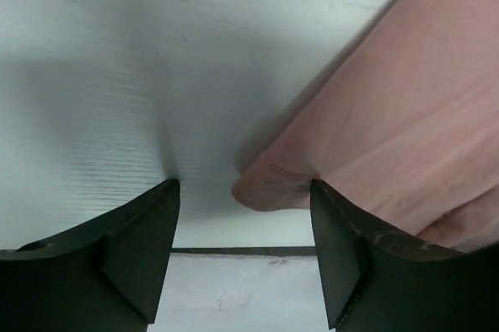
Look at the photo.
**Question:** The pink cloth seen at (x=417, y=129) — how far ahead of the fingertips along the approach axis?
**Answer:** Around 2.0 cm forward.

**Question:** How far to the side of the end effector does the pink cloth seen at (x=417, y=129) lie?
**Answer:** Probably 7.9 cm to the right.

